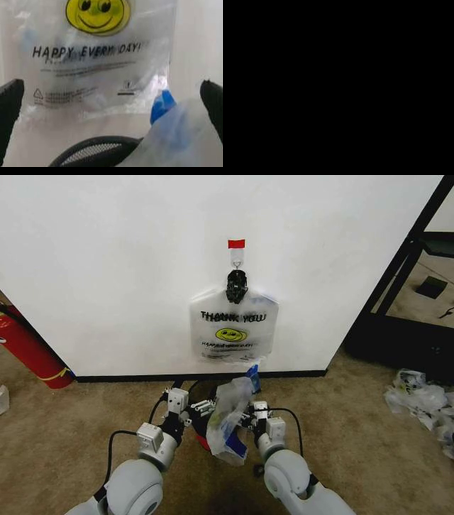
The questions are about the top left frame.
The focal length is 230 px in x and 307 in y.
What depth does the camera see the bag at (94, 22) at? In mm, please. About 401 millimeters
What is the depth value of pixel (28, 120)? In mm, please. About 418 millimeters
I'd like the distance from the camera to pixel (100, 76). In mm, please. About 446 millimeters
